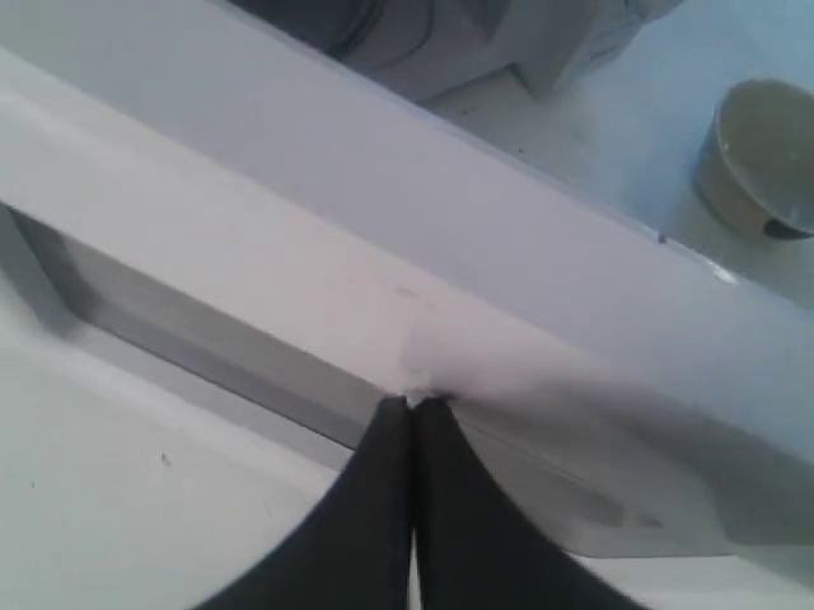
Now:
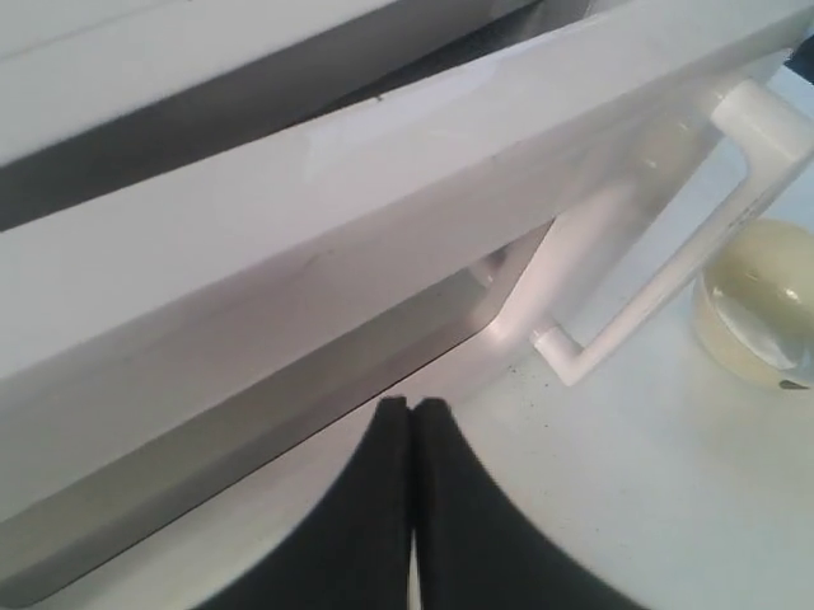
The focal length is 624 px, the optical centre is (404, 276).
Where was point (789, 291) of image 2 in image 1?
[792, 155]
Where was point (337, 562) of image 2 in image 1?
on the gripper
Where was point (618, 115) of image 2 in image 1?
out of view
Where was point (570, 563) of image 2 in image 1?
on the gripper
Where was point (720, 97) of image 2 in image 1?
out of view
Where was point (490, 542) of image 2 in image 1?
on the gripper
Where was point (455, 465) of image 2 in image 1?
on the gripper
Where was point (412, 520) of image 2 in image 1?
on the gripper
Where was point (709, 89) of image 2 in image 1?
out of view
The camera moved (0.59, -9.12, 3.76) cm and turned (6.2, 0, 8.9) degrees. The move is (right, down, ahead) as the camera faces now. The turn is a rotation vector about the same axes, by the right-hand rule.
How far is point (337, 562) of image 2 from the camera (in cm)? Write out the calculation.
Same point in image 1: it moves with the camera, so can't triangulate
Depth ≈ 6.7 cm
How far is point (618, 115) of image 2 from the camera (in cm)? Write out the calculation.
Same point in image 1: out of view, so can't triangulate
Depth ≈ 17.1 cm
